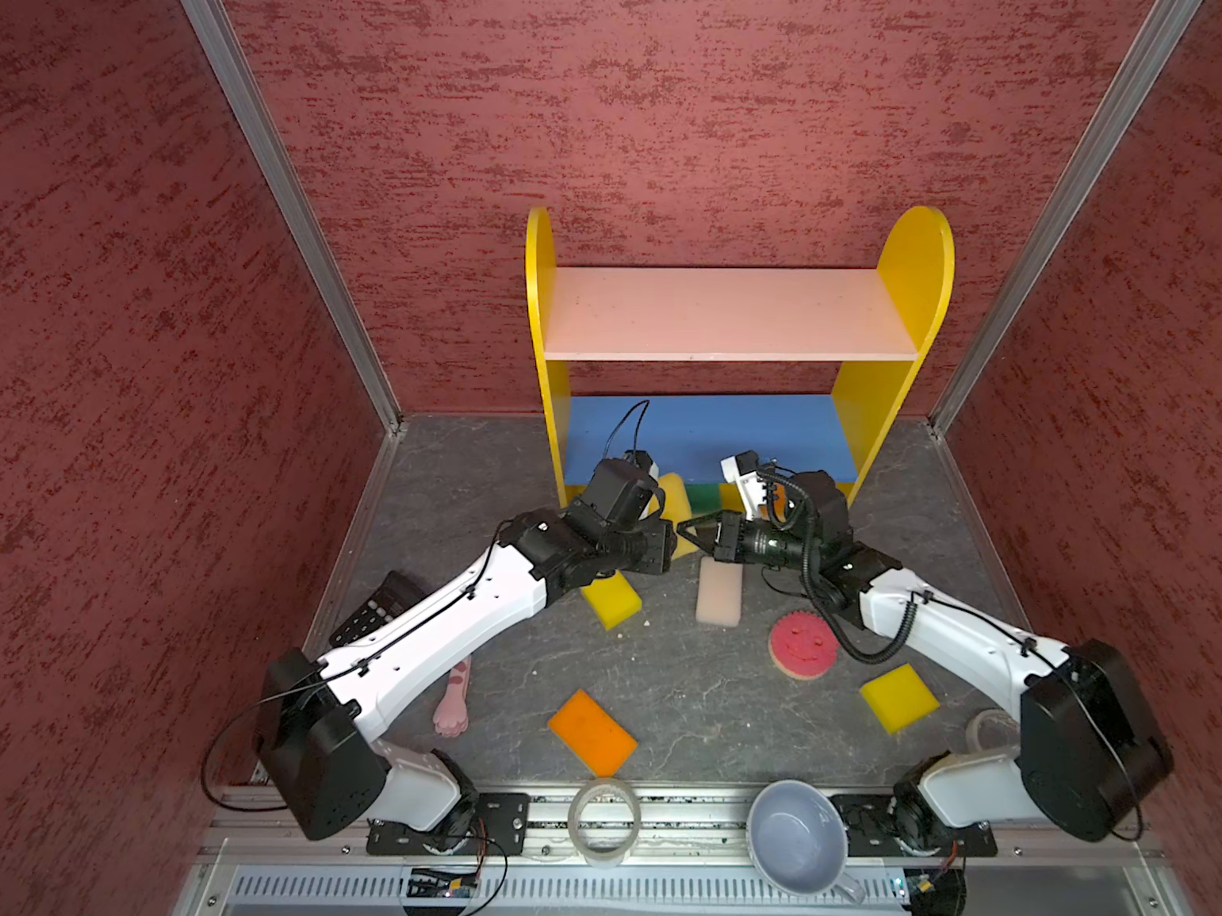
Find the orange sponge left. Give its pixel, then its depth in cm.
(588, 730), 82.2 cm
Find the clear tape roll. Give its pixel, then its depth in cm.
(604, 814), 77.8 cm
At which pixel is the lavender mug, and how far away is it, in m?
(798, 838), 0.734 m
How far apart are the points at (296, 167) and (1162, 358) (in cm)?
125.4
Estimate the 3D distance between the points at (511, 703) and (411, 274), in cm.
74.5
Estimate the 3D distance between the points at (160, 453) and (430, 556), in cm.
43.3
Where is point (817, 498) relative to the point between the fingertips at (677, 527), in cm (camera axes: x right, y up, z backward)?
14.5, 4.8, 16.0
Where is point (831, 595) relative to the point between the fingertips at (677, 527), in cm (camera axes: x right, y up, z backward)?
15.7, -5.8, 16.8
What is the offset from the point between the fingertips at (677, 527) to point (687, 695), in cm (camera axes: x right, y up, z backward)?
2.0, -26.0, -7.5
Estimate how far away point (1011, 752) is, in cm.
52.9
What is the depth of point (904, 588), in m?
0.580
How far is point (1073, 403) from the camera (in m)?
0.902
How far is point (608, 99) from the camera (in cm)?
79.3
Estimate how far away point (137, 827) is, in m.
0.649
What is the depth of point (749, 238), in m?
0.951
